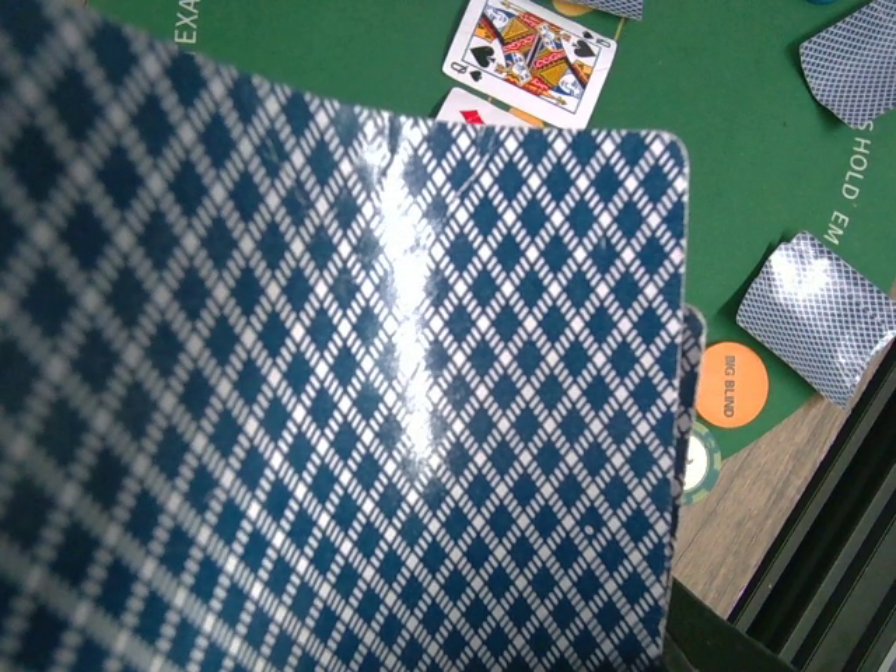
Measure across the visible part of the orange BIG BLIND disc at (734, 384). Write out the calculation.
Physical span ~ 4.7 cm
Opposite edges: (727, 428), (741, 345)
Apparent span = sqrt((741 - 727)**2 + (428 - 345)**2) = 84 px
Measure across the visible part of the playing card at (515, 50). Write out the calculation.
Physical span ~ 8.5 cm
Opposite edges: (459, 25), (600, 90)
Apparent span = sqrt((600 - 459)**2 + (90 - 25)**2) = 155 px
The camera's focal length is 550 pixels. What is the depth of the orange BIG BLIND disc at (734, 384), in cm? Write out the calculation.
Distance = focal length * physical span / apparent span = 550 * 4.7 / 84 = 30.8 cm
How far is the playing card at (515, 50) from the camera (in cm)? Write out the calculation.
Distance = focal length * physical span / apparent span = 550 * 8.5 / 155 = 30.2 cm
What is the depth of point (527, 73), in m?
0.298
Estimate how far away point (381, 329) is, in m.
0.053
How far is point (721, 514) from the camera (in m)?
0.311
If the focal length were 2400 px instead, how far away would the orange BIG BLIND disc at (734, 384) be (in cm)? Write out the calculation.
Distance = focal length * physical span / apparent span = 2400 * 4.7 / 84 = 134.3 cm
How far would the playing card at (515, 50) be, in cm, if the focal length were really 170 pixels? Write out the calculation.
Distance = focal length * physical span / apparent span = 170 * 8.5 / 155 = 9.3 cm
